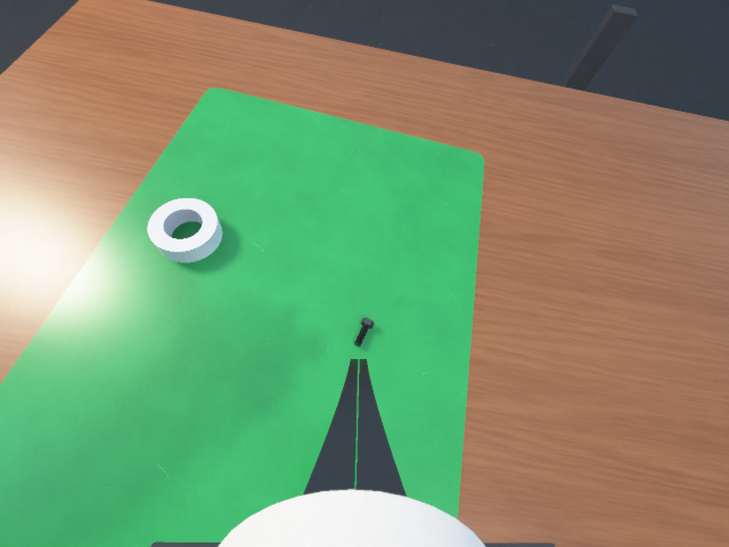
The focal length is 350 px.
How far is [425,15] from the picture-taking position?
86.72 inches

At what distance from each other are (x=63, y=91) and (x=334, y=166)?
31.1 centimetres

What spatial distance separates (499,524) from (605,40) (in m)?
1.900

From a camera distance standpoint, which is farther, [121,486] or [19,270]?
[19,270]

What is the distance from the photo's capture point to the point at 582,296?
341 millimetres

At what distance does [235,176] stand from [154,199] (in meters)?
0.078

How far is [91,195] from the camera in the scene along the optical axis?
1.082ft

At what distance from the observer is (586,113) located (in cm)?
47.7

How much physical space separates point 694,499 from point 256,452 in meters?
0.332

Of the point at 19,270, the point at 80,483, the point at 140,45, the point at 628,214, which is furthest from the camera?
the point at 140,45

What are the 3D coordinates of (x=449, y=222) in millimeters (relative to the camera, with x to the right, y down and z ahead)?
(88, -53, 363)

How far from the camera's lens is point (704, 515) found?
0.865ft

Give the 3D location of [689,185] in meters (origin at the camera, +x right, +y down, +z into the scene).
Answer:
(0.402, -0.109, 0.434)

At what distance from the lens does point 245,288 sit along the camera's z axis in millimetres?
304

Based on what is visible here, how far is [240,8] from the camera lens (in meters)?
2.007

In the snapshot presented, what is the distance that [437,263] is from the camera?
1.111 feet

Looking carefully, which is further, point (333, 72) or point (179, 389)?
point (333, 72)
